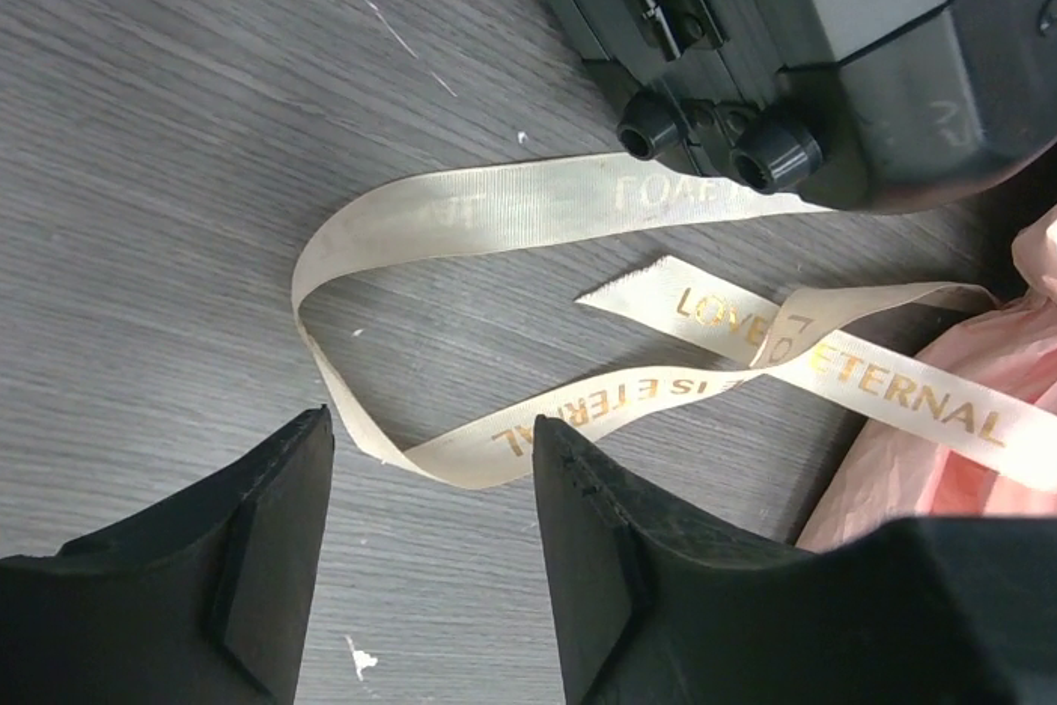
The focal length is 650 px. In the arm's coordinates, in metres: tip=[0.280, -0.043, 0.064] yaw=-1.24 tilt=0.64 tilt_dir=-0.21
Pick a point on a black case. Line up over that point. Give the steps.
Black case: at (869, 95)
Going straight down, the gripper lands at: (367, 354)
Gap right in the image ≈ 0.062 m
Gap up in the image ≈ 0.071 m
Image right, in the arm's axes = (cos(yaw), sin(yaw)) = (cos(-1.24), sin(-1.24)) = (0.325, -0.946)
Image up, in the arm's axes = (-sin(yaw), cos(yaw)) = (0.946, 0.325)
Move = gap right × image right + gap up × image up = 0.062 × (0.325, -0.946) + 0.071 × (0.946, 0.325) = (0.087, -0.036) m
Target = tip + move = (0.280, -0.043) + (0.087, -0.036) = (0.367, -0.079) m
Distance to move = √(0.087² + (-0.036)²) = 0.094 m
Already lined up (within 0.02 m)? 0.094 ≥ 0.02, so no
